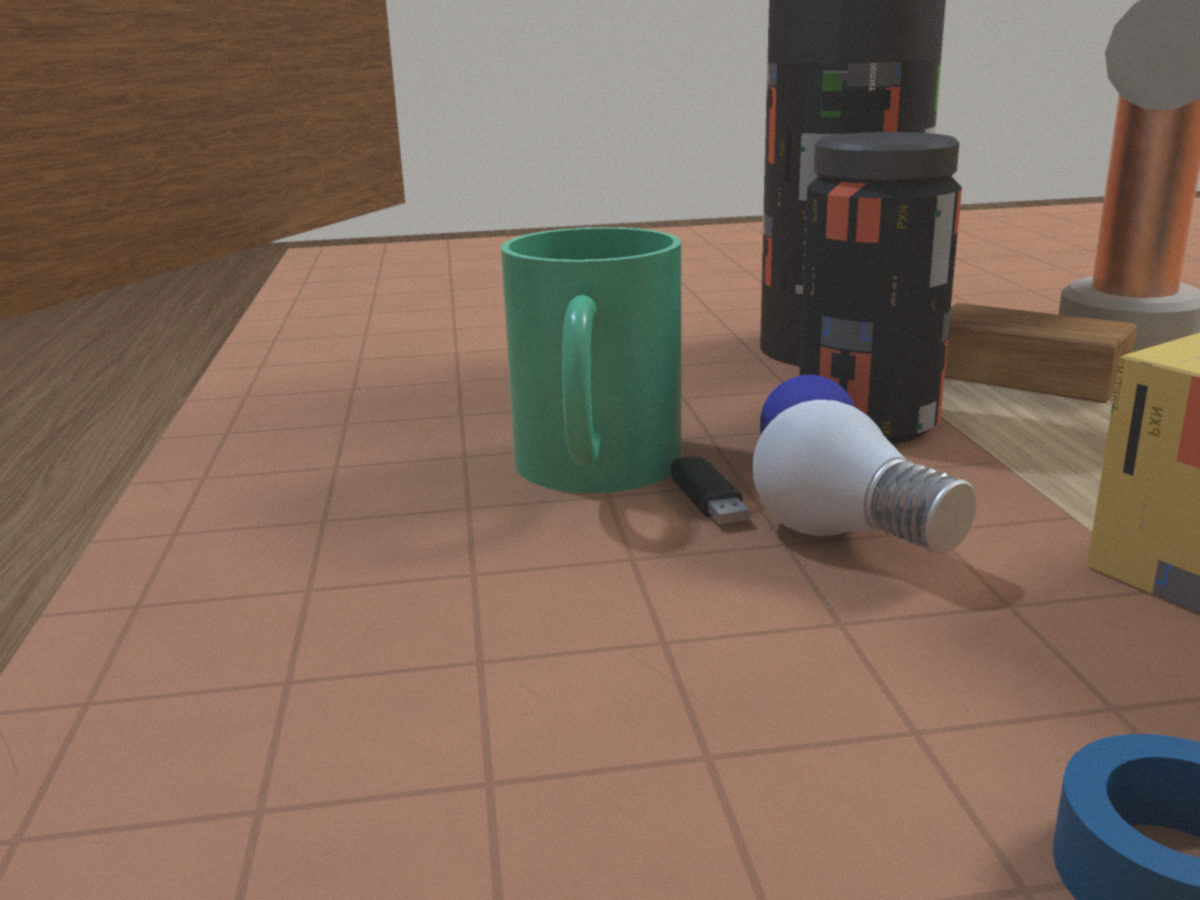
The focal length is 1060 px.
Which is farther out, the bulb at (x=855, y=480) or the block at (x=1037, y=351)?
It would be the block.
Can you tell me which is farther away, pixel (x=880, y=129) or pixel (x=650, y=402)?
Pixel (x=880, y=129) is deeper.
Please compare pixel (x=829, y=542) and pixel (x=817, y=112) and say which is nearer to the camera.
It looks like pixel (x=829, y=542) is nearer.
